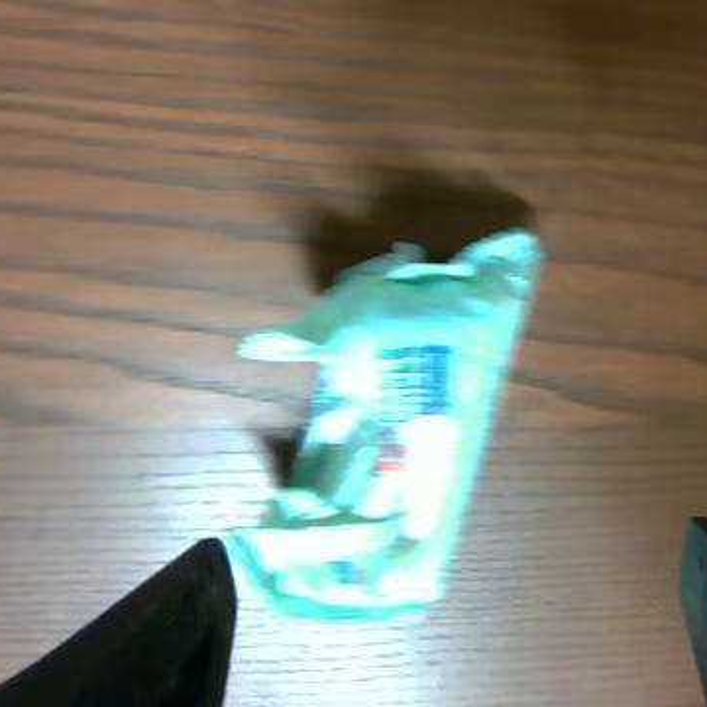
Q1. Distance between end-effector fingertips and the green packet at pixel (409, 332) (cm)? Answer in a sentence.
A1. The separation between the fingertips and the green packet at pixel (409, 332) measures 7.0 centimeters.

